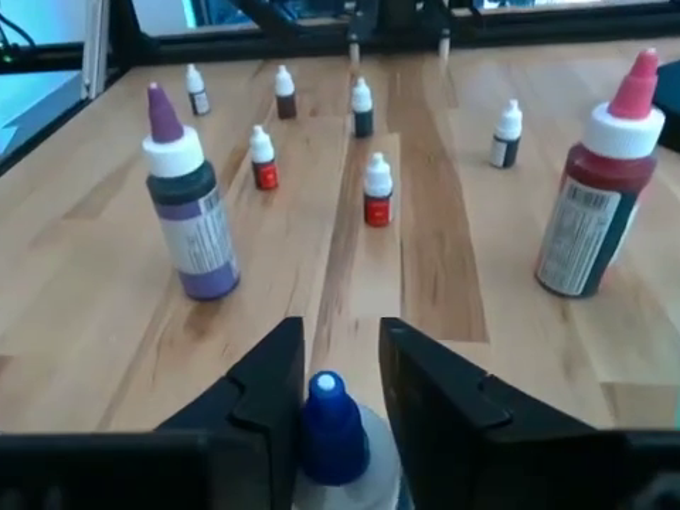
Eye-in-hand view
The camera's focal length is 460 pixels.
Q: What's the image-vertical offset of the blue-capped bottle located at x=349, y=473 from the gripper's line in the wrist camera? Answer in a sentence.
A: Move 0.010m down.
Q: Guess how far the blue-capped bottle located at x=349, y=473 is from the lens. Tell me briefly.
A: 0.083m.
